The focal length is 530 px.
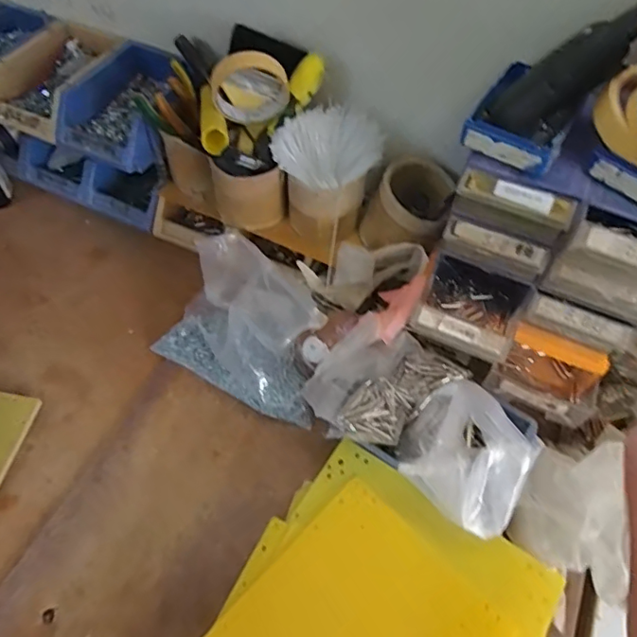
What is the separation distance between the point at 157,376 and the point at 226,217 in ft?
0.73

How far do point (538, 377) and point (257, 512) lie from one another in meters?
0.35

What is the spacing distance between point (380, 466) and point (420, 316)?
162mm

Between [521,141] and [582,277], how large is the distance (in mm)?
136

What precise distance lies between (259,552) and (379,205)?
41.5 centimetres

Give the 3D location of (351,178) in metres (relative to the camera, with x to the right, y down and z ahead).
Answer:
(0.039, -0.164, 0.616)

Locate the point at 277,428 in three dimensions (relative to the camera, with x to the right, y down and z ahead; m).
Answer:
(-0.048, 0.130, 0.630)

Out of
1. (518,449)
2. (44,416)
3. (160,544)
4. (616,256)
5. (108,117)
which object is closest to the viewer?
(616,256)

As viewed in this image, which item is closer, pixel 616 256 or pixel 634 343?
pixel 616 256

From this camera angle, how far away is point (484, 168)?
0.46 m

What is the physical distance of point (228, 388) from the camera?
2.136 ft

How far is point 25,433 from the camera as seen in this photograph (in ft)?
2.07

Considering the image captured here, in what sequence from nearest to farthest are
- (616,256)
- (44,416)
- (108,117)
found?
(616,256) → (44,416) → (108,117)

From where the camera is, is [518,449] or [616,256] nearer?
[616,256]

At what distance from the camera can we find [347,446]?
0.56 m

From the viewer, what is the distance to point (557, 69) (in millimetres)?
419

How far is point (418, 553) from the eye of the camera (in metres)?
0.51

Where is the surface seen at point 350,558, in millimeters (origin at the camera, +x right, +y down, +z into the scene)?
(31, 231, 511)

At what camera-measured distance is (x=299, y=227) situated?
71.2cm

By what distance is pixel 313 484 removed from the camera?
1.800 feet

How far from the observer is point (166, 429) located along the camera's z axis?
633 millimetres

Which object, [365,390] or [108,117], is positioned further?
[108,117]

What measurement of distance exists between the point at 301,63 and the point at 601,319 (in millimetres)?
438
